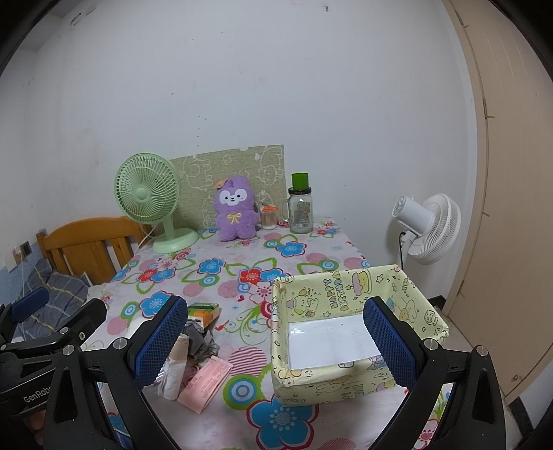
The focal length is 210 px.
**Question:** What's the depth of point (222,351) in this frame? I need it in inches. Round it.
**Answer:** 11 inches

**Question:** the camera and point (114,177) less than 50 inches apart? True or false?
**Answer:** true

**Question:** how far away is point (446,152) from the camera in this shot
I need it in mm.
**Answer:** 709 millimetres

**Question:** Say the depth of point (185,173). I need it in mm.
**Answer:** 715 millimetres

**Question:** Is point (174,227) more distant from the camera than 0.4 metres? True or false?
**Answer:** true

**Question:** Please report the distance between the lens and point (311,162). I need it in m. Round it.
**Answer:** 0.73 metres

